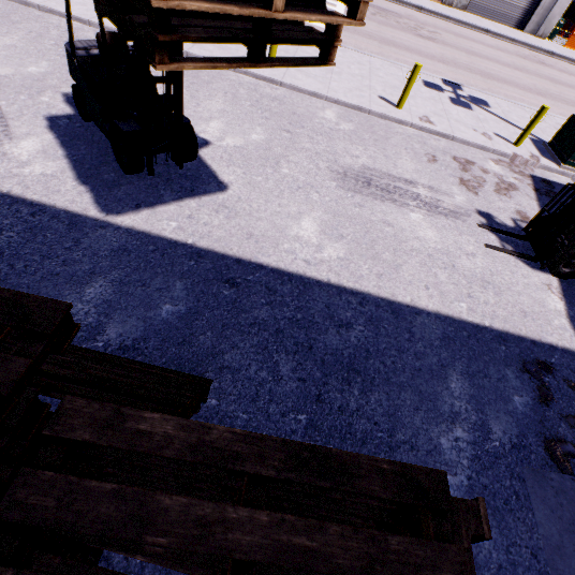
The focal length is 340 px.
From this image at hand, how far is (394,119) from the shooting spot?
30.6 feet

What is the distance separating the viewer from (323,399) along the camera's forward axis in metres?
3.97

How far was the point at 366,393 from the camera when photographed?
13.6 ft

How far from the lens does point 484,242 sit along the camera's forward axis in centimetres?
667

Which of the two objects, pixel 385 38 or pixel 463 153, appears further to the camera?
pixel 385 38

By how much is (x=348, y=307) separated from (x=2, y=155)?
571 centimetres

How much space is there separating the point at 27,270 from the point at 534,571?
6257 millimetres

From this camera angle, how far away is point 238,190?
19.6 feet

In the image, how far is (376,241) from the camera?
5.94m

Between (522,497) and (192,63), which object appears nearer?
(192,63)

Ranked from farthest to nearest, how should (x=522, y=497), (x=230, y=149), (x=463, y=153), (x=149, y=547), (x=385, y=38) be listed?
(x=385, y=38) > (x=463, y=153) > (x=230, y=149) > (x=522, y=497) > (x=149, y=547)

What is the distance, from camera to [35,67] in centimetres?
701

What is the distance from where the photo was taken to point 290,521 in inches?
60.6

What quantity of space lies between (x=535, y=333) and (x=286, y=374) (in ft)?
13.7

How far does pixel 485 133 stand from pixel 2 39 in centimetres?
1255

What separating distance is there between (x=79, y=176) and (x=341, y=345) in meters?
4.72

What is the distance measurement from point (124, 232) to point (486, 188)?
316 inches

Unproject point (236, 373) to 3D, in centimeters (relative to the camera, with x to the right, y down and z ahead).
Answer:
(-57, 97, 393)

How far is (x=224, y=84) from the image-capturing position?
8.50 m

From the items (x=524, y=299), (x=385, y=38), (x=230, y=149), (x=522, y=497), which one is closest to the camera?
(x=522, y=497)

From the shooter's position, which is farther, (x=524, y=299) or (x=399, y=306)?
(x=524, y=299)

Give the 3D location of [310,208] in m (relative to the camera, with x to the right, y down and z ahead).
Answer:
(0.42, -1.43, 6.11)

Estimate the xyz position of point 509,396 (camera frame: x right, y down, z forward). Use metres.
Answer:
(2.94, 1.44, 4.56)
